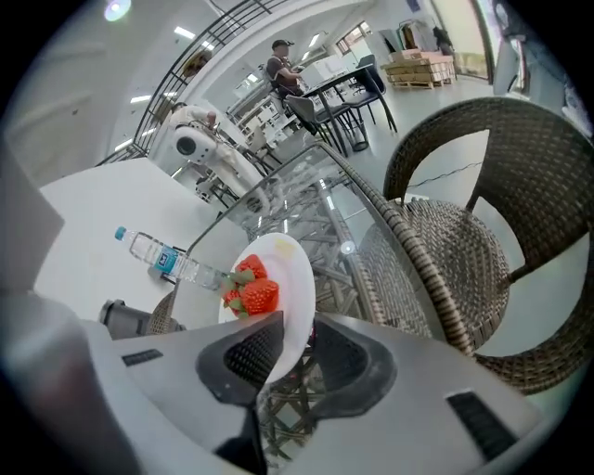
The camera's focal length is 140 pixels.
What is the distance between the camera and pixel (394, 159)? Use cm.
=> Estimated at 28.4 centimeters.
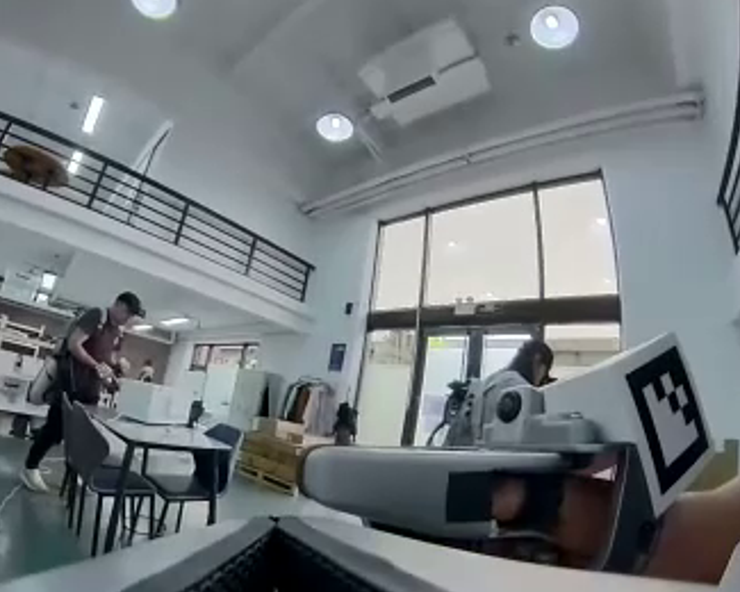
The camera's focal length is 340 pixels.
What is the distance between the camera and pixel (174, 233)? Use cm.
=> Estimated at 399.7 centimeters.
